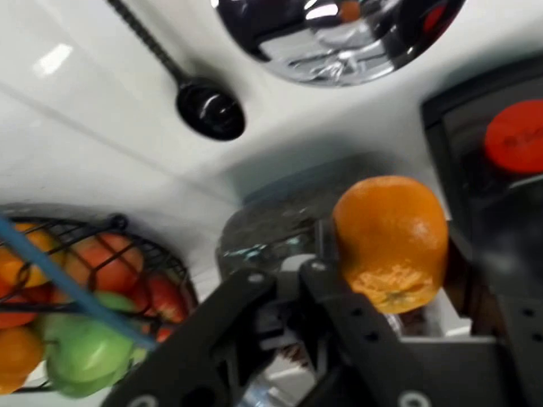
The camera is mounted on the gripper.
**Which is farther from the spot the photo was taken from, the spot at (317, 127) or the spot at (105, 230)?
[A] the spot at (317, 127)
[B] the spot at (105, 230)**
[B] the spot at (105, 230)

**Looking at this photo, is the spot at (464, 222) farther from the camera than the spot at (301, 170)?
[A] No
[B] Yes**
[A] No

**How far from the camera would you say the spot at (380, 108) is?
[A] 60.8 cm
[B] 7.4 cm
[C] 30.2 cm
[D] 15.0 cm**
[C] 30.2 cm

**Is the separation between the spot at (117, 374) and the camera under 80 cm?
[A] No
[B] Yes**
[B] Yes

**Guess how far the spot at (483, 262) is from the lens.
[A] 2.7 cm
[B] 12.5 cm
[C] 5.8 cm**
[B] 12.5 cm

